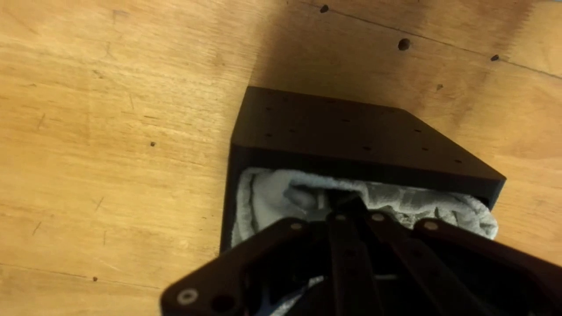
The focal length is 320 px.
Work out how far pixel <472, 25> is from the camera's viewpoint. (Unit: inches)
About 10.0 in

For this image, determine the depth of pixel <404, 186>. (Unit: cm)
About 15.4 cm

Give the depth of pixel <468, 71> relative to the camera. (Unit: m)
About 0.268 m

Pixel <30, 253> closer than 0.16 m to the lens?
No

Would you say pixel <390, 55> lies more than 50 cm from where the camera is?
No

